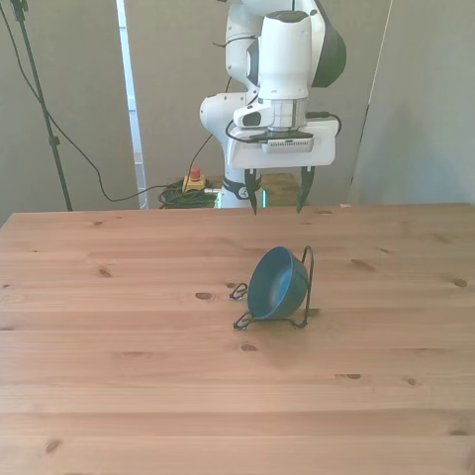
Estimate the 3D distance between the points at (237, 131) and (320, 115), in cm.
15.0
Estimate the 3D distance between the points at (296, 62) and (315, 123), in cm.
12.2
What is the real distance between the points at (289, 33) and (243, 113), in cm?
14.1
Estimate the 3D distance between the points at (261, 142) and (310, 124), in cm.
9.0
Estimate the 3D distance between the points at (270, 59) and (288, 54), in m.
0.03
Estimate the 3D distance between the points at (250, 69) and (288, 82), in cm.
9.1
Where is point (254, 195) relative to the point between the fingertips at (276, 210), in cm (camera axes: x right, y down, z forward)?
-4.8, -2.7, -2.5
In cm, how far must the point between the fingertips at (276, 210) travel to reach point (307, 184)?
7.8
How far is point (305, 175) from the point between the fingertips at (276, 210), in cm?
8.9
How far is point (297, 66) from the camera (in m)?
0.62
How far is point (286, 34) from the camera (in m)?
0.60
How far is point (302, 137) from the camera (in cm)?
69.7
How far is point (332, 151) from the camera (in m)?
0.70
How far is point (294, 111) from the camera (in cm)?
65.1
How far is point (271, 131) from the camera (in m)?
0.69
